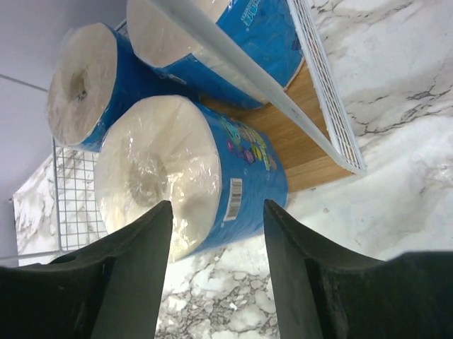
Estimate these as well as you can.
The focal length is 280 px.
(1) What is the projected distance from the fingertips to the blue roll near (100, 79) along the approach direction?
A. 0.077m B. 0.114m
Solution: B
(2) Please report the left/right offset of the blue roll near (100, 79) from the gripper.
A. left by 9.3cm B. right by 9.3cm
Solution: A
